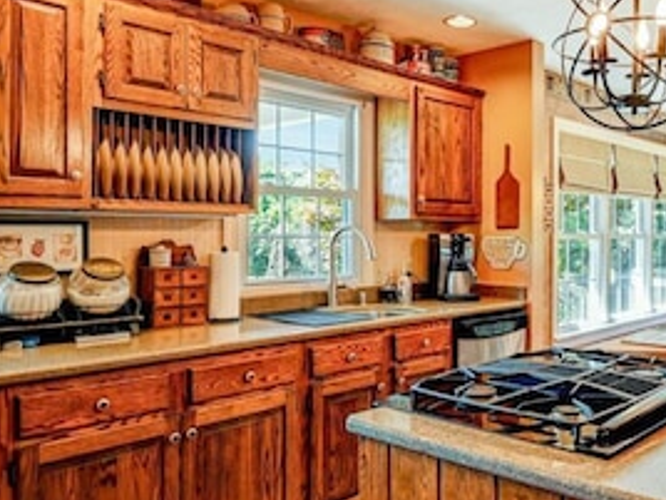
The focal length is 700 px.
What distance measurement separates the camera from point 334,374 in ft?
9.71

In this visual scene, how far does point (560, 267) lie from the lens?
487cm

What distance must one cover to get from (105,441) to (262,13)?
1973 mm

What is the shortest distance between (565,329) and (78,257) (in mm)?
3273

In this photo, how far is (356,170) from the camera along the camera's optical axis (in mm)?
3951

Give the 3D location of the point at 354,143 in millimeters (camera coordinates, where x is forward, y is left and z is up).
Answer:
(3954, -150, 597)

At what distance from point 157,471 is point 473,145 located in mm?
2545

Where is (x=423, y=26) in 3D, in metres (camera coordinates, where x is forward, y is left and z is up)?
(3.83, -0.53, 1.23)

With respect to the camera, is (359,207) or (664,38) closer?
(664,38)

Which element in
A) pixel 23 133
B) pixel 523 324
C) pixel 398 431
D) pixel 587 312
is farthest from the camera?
pixel 587 312

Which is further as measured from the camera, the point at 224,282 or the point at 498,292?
the point at 498,292

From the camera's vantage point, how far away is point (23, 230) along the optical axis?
9.39 feet

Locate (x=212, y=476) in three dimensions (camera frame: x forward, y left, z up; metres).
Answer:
(2.61, 0.41, -0.81)

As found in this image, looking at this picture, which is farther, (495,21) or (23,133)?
(495,21)

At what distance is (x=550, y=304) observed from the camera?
407 centimetres

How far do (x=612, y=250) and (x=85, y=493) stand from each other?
430cm

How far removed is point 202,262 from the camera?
10.9ft

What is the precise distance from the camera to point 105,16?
108 inches

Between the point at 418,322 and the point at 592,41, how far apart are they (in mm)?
1851

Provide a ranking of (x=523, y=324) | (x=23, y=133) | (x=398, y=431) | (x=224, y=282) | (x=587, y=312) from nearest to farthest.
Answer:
1. (x=398, y=431)
2. (x=23, y=133)
3. (x=224, y=282)
4. (x=523, y=324)
5. (x=587, y=312)

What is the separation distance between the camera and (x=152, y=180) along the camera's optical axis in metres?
2.94

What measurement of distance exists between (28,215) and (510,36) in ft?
8.65

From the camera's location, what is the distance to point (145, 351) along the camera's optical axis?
2473 mm
